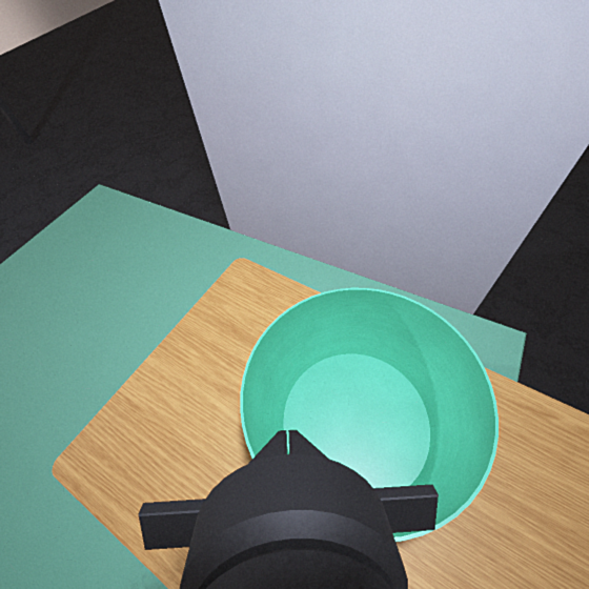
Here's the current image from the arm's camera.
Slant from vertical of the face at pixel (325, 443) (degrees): 90 deg
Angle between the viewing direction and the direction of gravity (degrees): 35 deg
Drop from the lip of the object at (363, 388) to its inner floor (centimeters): 10.2 cm
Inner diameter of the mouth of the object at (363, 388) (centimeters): 21.0 cm
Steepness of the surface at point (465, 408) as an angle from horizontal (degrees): 77 deg
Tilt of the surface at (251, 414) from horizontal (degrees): 82 deg
